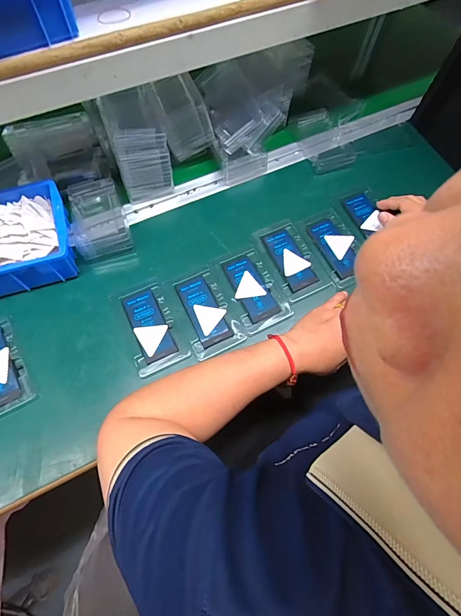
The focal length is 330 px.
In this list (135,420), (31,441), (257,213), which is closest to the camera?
(135,420)

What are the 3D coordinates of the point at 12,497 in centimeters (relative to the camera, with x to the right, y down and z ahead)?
(-24.7, 21.4, 37.7)

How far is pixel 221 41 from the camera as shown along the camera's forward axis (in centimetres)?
39.1

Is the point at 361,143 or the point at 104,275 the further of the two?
the point at 361,143

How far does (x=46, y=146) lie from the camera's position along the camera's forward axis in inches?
20.40

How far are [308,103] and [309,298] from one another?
0.399 metres

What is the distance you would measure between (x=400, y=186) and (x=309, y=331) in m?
0.343

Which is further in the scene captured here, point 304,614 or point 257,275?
point 257,275

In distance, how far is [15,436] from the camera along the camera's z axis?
40.2 cm

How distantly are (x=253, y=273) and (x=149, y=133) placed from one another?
9.41 inches

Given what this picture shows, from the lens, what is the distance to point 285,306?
47.2cm

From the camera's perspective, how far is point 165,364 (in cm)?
43.8

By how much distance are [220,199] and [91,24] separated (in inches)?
10.40

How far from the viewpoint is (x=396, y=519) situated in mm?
157

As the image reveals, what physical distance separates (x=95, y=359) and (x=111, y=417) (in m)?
0.121

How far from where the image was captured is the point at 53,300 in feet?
1.527

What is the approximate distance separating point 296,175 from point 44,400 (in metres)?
0.516

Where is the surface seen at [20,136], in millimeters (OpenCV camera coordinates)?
(-313, -255, 496)

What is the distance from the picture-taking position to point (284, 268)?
494 mm

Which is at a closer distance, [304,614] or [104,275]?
[304,614]

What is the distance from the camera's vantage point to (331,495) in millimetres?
171

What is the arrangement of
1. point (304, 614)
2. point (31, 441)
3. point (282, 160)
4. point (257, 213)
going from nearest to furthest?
1. point (304, 614)
2. point (31, 441)
3. point (257, 213)
4. point (282, 160)

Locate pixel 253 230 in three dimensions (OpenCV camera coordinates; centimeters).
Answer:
(3.6, -12.1, 51.9)
